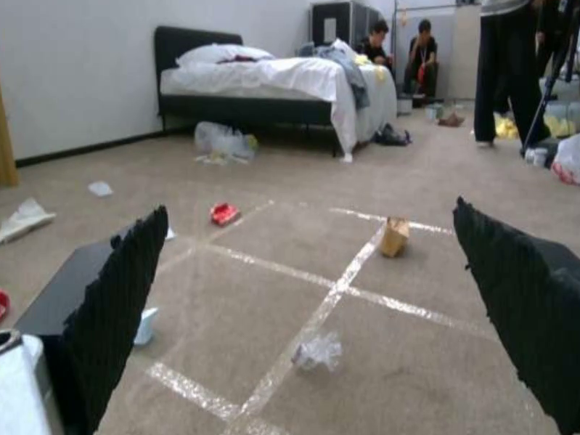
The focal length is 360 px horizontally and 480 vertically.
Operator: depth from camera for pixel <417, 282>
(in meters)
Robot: 1.17 metres, roughly.
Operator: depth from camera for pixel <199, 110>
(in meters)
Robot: 3.40 metres, roughly.
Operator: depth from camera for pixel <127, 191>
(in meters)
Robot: 2.06 metres, roughly.
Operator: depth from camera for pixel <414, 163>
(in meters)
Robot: 2.61 metres, roughly.
